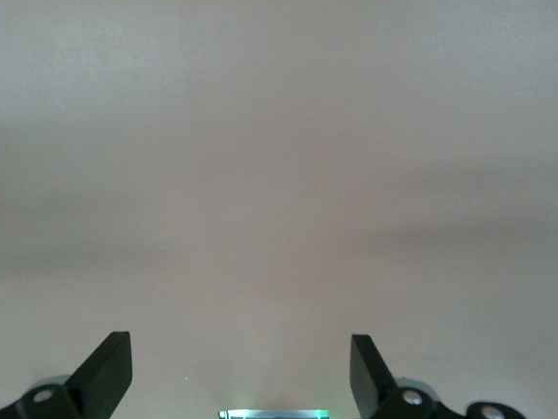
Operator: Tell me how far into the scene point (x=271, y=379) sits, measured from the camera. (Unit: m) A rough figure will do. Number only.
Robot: 0.65
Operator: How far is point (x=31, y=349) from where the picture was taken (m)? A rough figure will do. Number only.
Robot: 0.65
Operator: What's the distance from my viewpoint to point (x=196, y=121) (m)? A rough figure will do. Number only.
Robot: 0.52
